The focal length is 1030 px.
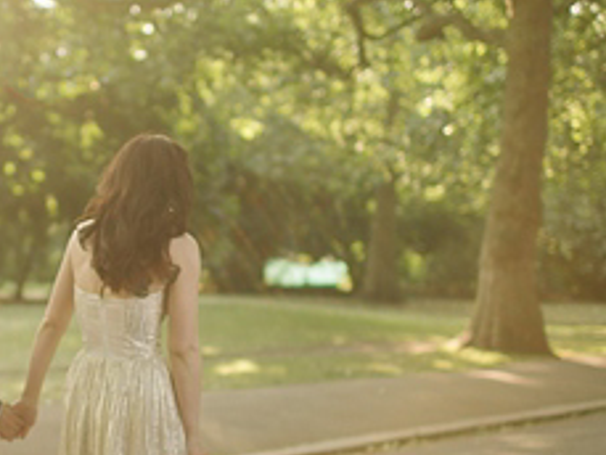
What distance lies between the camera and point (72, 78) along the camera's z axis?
22537mm

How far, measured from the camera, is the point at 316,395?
1375 centimetres

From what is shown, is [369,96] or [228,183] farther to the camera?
[228,183]

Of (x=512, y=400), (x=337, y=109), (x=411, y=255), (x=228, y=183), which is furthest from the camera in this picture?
(x=411, y=255)

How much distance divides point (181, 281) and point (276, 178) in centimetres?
4093

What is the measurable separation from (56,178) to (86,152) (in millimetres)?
1476

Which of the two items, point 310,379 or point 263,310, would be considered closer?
point 310,379

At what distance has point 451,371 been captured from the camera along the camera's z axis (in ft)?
55.8

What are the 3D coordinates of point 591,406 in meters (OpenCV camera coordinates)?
(3.73, 2.36, 14.13)

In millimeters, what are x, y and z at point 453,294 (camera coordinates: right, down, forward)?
(6961, 3230, 50183)

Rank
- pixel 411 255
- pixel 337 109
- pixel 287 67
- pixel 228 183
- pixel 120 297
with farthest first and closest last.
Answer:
pixel 411 255 > pixel 228 183 > pixel 337 109 > pixel 287 67 > pixel 120 297

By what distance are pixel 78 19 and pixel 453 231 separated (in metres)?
33.9

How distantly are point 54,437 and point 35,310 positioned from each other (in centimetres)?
2662

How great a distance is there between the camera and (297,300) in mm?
44584

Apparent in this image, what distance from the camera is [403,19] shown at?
24469 millimetres

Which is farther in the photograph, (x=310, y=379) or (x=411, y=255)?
(x=411, y=255)

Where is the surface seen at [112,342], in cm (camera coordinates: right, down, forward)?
(-73, 44, 391)

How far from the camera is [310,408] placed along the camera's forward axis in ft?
41.4

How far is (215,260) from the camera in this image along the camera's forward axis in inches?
1810

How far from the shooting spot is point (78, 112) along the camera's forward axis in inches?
1248

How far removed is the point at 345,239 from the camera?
51.4 meters

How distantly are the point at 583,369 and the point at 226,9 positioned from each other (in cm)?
993

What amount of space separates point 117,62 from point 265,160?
79.0 feet
